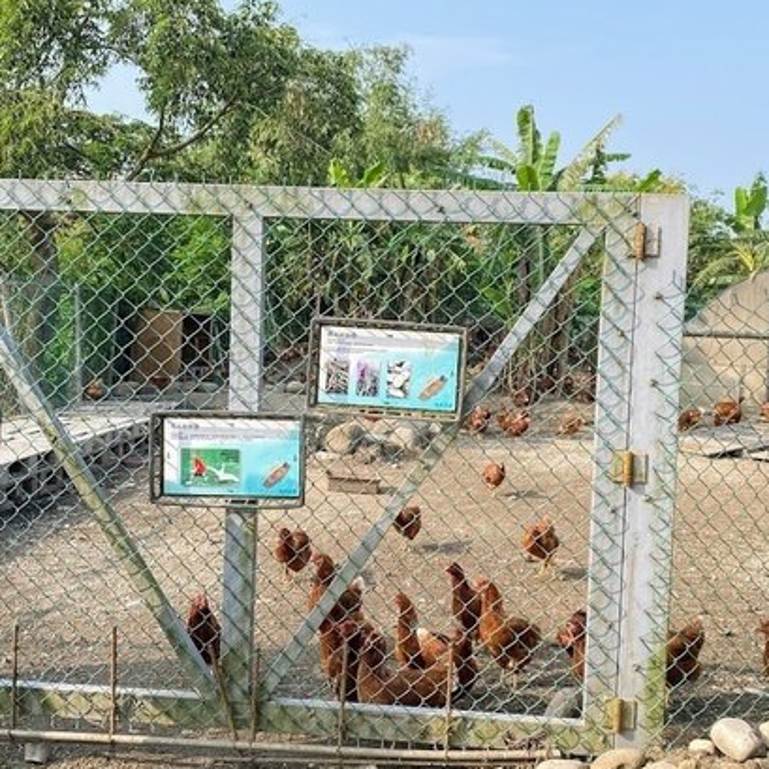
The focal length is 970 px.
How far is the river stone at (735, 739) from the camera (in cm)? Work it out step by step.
Edges: (710, 739), (760, 739)
Real size ≈ 15.0 cm
Size in the image = 760 - 710 = 50 px
Distance from the camera = focal length * real size / size in the image = 970 * 15.0 / 50 = 291.0 cm
